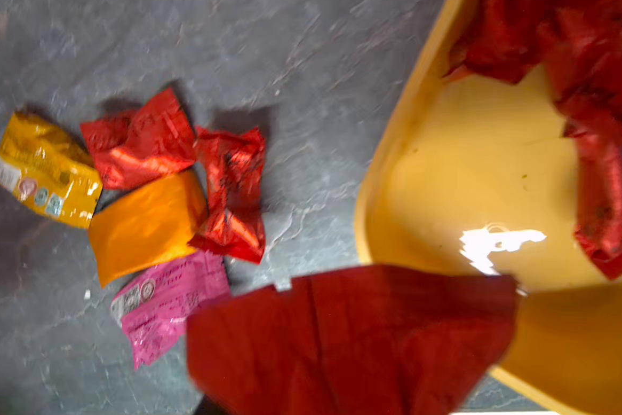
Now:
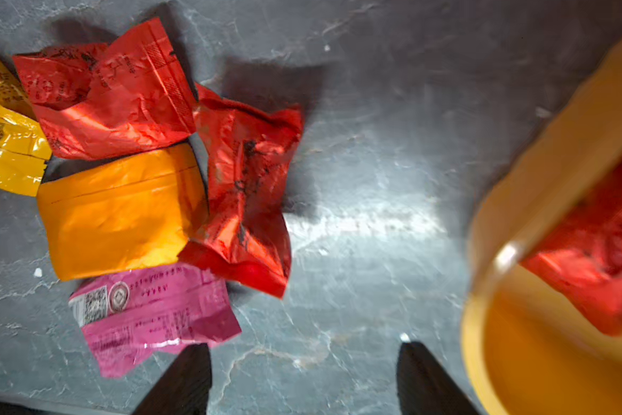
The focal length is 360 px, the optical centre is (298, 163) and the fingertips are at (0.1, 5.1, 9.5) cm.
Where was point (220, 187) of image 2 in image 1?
[214, 195]
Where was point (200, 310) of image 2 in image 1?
[206, 292]
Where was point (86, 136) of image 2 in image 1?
[124, 170]
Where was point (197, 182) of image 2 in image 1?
[200, 196]
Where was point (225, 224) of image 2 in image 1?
[218, 218]
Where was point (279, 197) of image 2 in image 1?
[256, 198]
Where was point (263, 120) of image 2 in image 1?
[237, 141]
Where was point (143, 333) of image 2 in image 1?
[165, 310]
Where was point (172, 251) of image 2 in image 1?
[183, 244]
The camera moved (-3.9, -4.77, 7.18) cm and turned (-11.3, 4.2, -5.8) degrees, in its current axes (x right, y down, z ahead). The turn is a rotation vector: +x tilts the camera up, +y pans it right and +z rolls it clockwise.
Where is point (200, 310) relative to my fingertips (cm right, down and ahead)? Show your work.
Same point in image 1: (206, 292)
Lens distortion: small
Without the rotation = (206, 292) rotated by (11.3, -4.2, 5.8) degrees = (173, 207)
Disparity in y = 207 - 310 = -103 px
Pixels from centre = 207 - 163 = 44 px
Depth = (focal length * move down - pixels from centre * move ahead) / disparity = (360 * (-4.77) - 44 * 7.18) / (-103) = (-1717.2 - 315.92) / (-103) = -2033.12 / (-103) = 19.7 cm
Right of the camera ~ -5.4 cm
Down from the camera ~ 7.5 cm
From the fingertips = (right, down, depth) - fingertips = (-5.4, 7.5, 19.7) - (0.1, 5.1, 9.5) = (-5.5, 2.4, 10.2) cm
Would the fingertips close on that exact spot? no
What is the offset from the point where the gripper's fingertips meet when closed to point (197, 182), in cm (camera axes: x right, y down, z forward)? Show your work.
Same point in image 1: (200, 196)
Lens distortion: small
Without the rotation = (200, 196) rotated by (11.3, -4.2, 5.8) degrees = (171, 113)
Disparity in y = 113 - 182 = -69 px
Pixels from centre = 113 - 163 = -50 px
Depth = (focal length * move down - pixels from centre * move ahead) / disparity = (360 * (-4.77) - (-50) * 7.18) / (-69) = (-1717.2 - (-359)) / (-69) = -1358.2 / (-69) = 19.7 cm
Right of the camera = (x - centre x) * depth / focal length = (197 - 298) * 19.7 / 360 = -5.5 cm
Down from the camera = (y - centre y) * depth / focal length = (182 - 163) * 19.7 / 360 = 1.0 cm
From the fingertips = (right, down, depth) - fingertips = (-5.5, 1.0, 19.7) - (0.1, 5.1, 9.5) = (-5.6, -4.1, 10.2) cm
Would the fingertips close on that exact spot? no
